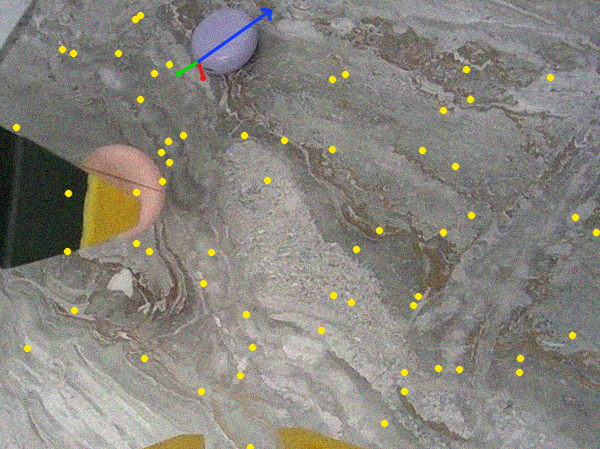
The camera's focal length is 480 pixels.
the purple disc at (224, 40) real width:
5.0 cm
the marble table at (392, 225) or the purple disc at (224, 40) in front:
the marble table
